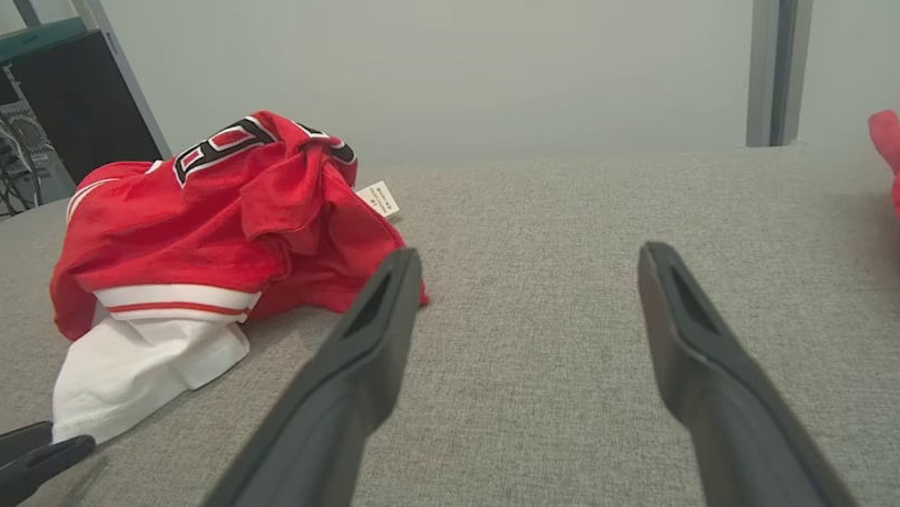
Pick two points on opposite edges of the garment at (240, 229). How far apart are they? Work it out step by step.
Physical size ≈ 20.1 cm
Edges: (59, 328), (356, 166)
Size in the image = √((356 - 59)² + (328 - 166)²) = 338 px
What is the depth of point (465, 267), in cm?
33.7
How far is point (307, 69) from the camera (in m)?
0.816
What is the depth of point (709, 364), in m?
0.077
